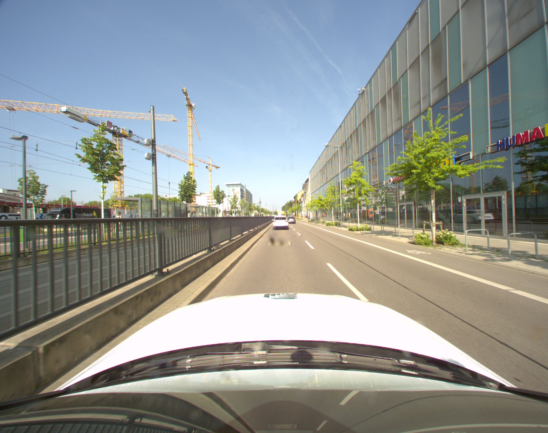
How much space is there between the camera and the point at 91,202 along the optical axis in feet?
157

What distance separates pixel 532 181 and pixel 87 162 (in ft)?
78.3

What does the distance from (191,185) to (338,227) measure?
1721 centimetres

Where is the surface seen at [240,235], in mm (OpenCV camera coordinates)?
(-1893, 1022, 10408)

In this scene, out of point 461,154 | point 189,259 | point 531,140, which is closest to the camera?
point 189,259

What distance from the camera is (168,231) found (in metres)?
3.94

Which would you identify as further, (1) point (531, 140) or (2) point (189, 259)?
(1) point (531, 140)

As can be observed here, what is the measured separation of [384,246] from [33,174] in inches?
1270

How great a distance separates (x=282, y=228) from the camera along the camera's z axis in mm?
24472

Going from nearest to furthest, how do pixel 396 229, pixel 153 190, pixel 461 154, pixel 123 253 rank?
1. pixel 123 253
2. pixel 461 154
3. pixel 153 190
4. pixel 396 229

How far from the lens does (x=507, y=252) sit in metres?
6.80

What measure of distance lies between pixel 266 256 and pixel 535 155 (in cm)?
1584

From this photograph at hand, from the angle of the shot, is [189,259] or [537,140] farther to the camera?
[537,140]

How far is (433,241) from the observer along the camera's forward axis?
10.1 metres

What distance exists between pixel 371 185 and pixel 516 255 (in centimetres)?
1497

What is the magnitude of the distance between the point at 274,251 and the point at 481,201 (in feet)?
39.7

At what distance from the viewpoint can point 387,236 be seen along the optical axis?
44.7 ft

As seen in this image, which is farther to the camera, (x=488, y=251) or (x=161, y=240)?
(x=488, y=251)

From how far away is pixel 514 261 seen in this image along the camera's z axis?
623 centimetres

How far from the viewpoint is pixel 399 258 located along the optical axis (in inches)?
281

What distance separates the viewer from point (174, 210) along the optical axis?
65.3 feet

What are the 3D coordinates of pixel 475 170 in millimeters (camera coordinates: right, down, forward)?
(8188, -1840, 8495)

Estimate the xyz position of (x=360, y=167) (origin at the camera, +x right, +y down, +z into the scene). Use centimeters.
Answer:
(826, -477, 2059)
